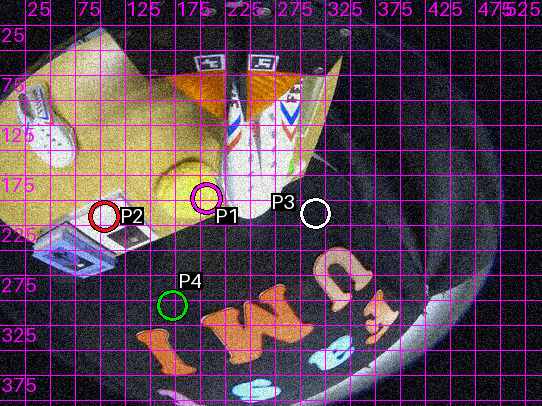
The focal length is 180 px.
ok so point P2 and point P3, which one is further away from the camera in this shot Point P3
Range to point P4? 51.8 cm
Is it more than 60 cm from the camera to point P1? No
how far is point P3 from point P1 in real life 63.4 cm
